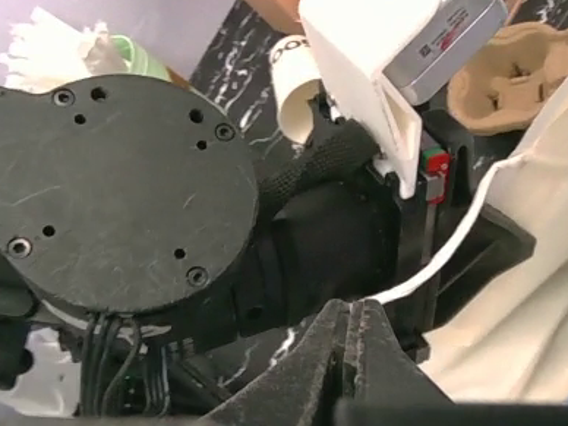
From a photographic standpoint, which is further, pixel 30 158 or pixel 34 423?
pixel 30 158

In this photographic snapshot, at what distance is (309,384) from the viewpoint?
9.2 centimetres

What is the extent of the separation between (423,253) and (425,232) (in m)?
0.01

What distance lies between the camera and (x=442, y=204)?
216 millimetres

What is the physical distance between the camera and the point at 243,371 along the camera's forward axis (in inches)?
26.53

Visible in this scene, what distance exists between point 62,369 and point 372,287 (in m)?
0.41

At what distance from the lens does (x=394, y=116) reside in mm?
188

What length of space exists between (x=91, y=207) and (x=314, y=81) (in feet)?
1.76

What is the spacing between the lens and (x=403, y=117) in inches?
7.40

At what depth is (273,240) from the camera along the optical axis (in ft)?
0.71

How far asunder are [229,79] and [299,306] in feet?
2.26

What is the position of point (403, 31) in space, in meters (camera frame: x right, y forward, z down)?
(0.034, 0.175, -0.050)

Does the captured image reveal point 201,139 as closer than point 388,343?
No

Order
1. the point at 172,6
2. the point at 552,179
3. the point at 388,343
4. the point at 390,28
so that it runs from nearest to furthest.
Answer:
1. the point at 388,343
2. the point at 390,28
3. the point at 552,179
4. the point at 172,6

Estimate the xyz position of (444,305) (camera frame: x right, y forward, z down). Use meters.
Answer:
(0.072, 0.277, 0.041)

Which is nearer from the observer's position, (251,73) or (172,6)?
(251,73)

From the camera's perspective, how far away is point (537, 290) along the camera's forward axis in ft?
1.05

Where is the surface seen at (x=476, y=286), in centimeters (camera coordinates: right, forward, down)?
(9.0, 28.6, 3.4)

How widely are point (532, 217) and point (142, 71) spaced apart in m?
0.55

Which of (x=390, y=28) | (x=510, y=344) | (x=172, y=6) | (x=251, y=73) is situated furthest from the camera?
(x=172, y=6)

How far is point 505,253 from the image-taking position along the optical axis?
28.1 cm

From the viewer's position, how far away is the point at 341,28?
0.19 m
